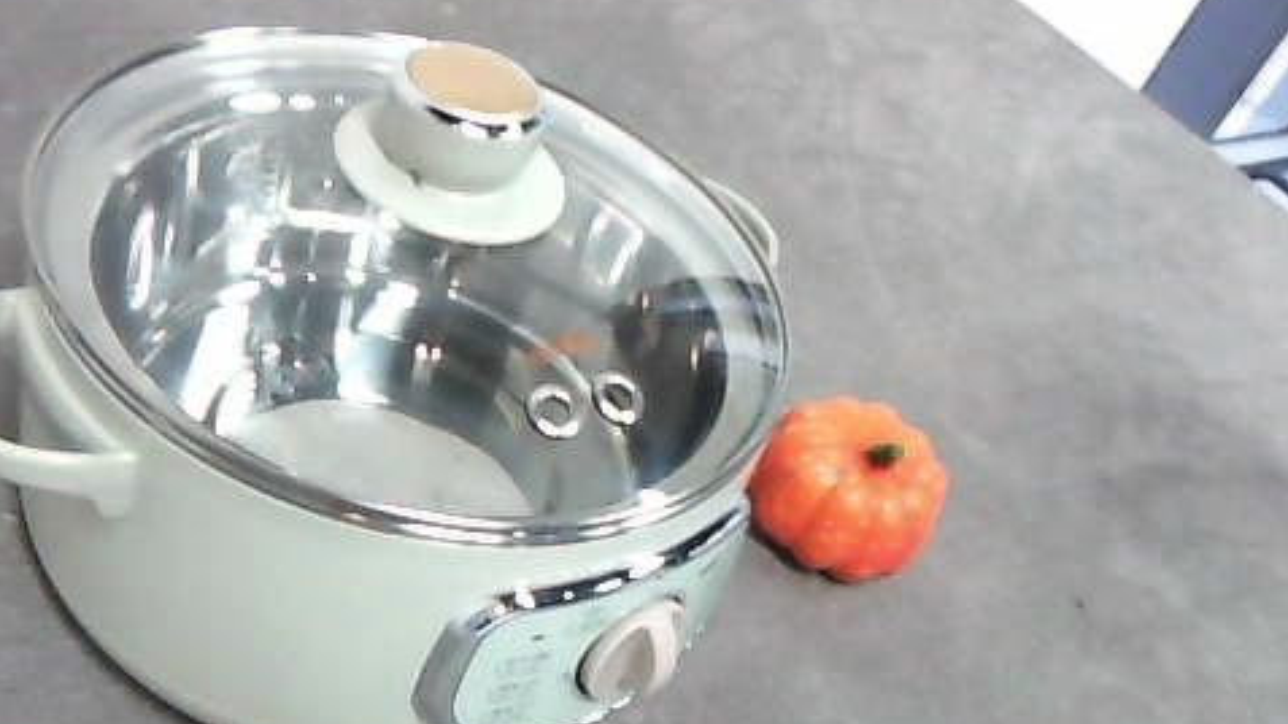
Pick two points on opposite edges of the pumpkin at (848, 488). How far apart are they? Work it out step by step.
Actual span ≈ 7.9 cm
Edge pixels: (813, 569), (885, 406)
Span in pixels = √((885 - 813)² + (569 - 406)²) = 178 px
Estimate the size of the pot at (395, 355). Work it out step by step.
Actual span ≈ 23.7 cm
Edge pixels: (25, 195), (715, 604)
Span in pixels = √((715 - 25)² + (604 - 195)²) = 802 px
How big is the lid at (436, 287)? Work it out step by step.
Actual span ≈ 23.8 cm
Edge pixels: (27, 229), (784, 338)
Span in pixels = √((784 - 27)² + (338 - 229)²) = 765 px
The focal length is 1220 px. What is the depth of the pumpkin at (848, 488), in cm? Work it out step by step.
Distance = focal length × actual span / span in pixels = 1220 × 7.9 / 178 = 54.1 cm
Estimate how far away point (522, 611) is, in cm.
33.4
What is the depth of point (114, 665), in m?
0.418
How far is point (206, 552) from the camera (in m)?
0.328
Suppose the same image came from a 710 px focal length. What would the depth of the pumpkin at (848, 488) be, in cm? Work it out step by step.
Distance = focal length × actual span / span in pixels = 710 × 7.9 / 178 = 31.5 cm
